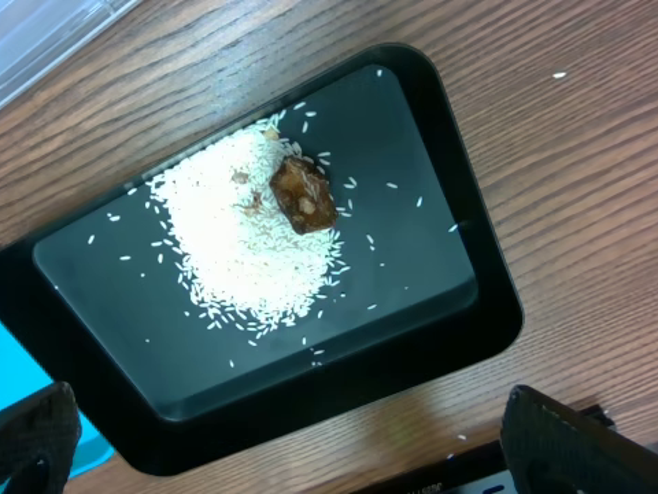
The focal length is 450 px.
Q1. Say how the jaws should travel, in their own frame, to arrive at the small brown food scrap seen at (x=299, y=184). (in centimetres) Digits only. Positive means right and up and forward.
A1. (0.5, 0.1, 16.1)

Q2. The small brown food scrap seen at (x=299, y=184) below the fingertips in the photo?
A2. no

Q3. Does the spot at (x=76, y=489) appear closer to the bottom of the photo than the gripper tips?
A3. yes

